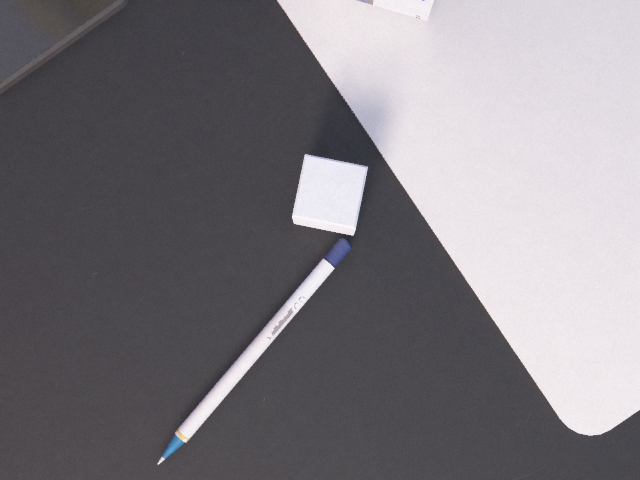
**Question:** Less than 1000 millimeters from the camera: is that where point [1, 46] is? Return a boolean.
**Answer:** True

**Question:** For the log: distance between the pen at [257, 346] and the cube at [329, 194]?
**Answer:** 77 millimeters.

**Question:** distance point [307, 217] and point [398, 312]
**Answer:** 65 millimeters.

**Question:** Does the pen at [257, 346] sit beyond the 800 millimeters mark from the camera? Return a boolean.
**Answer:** False

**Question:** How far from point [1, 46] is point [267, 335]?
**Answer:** 184 millimeters.

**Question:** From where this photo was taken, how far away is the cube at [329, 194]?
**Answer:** 382 millimeters.

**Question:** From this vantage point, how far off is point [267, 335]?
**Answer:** 397 millimeters.

